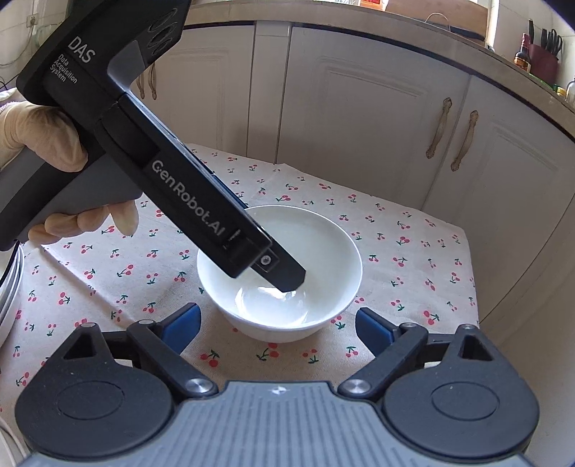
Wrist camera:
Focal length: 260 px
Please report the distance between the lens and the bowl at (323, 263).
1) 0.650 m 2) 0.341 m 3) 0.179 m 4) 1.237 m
3) 0.179 m
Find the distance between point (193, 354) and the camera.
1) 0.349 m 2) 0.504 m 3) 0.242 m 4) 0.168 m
4) 0.168 m
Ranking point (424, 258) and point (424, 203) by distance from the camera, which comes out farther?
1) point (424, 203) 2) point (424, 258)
1) point (424, 203)
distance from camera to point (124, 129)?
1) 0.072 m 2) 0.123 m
1) 0.072 m
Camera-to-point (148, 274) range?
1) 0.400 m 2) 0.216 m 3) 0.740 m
2) 0.216 m
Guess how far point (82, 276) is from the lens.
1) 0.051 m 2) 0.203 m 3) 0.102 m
2) 0.203 m
